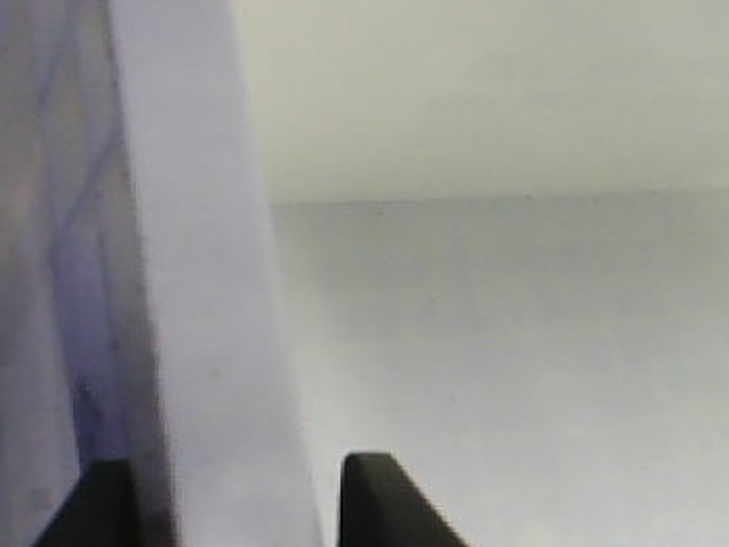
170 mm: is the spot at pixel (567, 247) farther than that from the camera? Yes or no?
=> yes
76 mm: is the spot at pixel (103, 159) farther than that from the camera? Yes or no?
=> yes
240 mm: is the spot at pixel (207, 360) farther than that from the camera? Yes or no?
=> no
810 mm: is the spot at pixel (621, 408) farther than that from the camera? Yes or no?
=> no
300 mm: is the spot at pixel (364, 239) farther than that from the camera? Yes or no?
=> yes
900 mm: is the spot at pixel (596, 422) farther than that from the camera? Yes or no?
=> no
